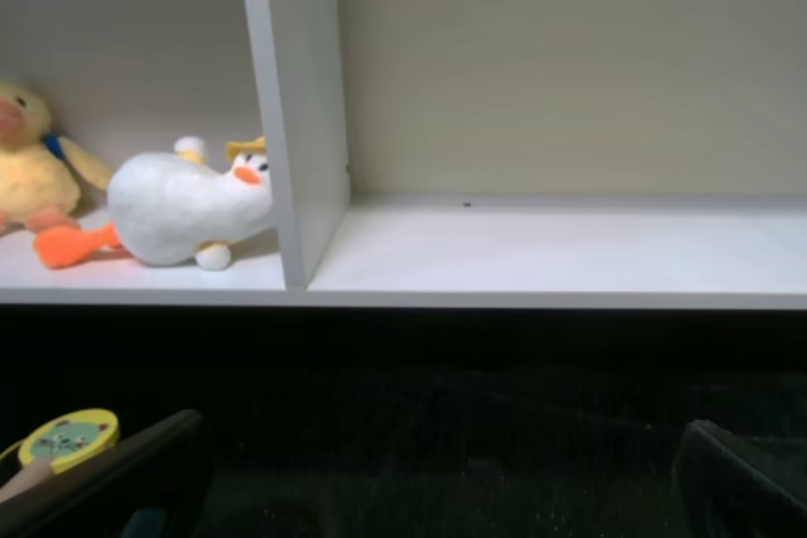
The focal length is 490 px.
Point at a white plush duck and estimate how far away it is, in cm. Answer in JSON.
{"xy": [186, 209], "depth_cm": 32.3}
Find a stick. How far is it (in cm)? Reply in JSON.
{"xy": [57, 446], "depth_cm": 29.2}
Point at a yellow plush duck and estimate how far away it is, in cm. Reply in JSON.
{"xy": [14, 148], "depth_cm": 37.1}
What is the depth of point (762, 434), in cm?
31.9
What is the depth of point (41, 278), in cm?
32.4
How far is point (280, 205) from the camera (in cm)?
30.0
